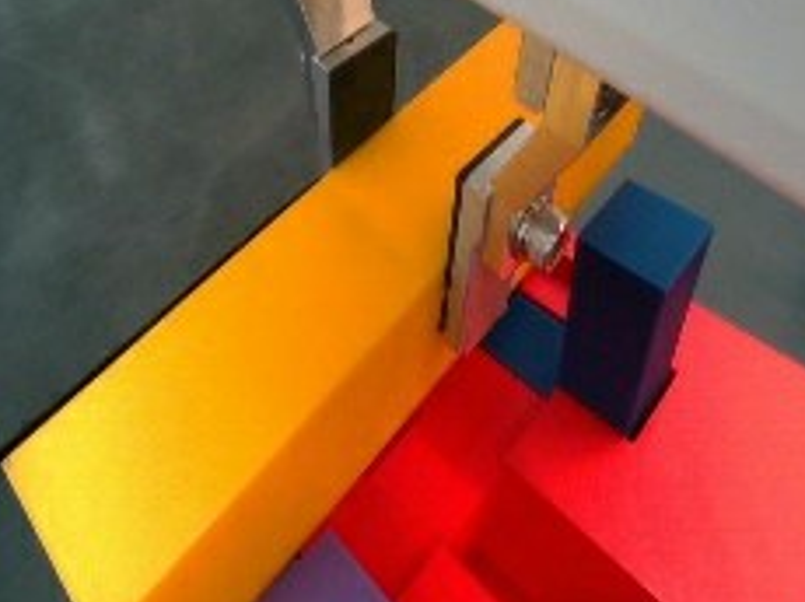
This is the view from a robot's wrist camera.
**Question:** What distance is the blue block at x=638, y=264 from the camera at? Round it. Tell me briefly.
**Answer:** Relative to the camera, the blue block at x=638, y=264 sits at a depth of 16 centimetres.

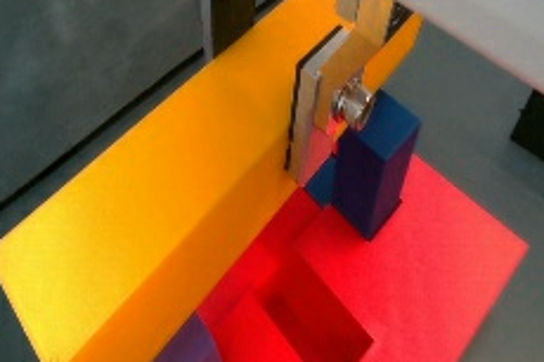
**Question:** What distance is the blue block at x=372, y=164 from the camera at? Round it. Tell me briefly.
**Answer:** Relative to the camera, the blue block at x=372, y=164 sits at a depth of 19 centimetres.

